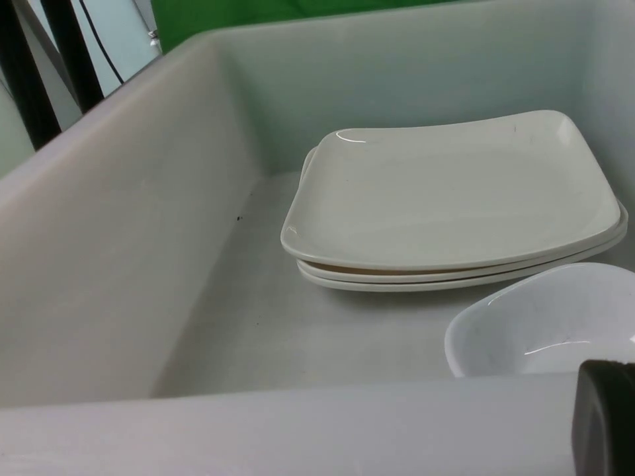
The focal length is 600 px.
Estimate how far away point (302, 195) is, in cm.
47.5
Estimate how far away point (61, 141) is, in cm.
33.0
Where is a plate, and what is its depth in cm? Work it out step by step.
Position in the image: (491, 186)
Edge pixels: (289, 210), (605, 179)
Span in the image = √((605 − 289)² + (210 − 179)²) = 318 px
True span ≈ 23.8 cm
Depth = focal length × true span / span in the image = 600 × 23.8 / 318 = 44.9 cm
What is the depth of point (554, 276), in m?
0.315
